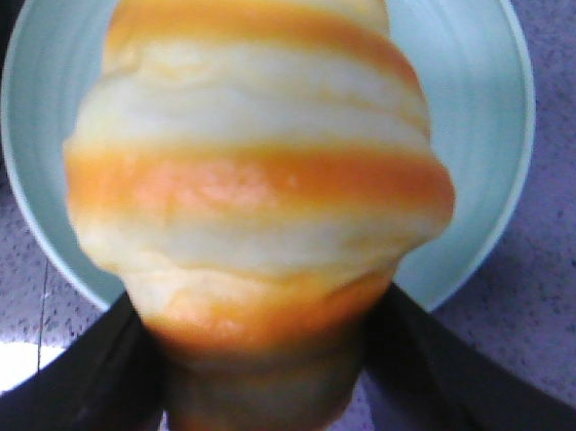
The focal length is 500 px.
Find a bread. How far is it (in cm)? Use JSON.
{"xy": [258, 179], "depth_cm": 7.2}
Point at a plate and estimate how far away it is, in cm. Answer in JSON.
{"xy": [454, 20], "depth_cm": 20.4}
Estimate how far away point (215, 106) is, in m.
0.075
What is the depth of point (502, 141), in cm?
19.4
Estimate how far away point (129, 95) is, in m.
0.080
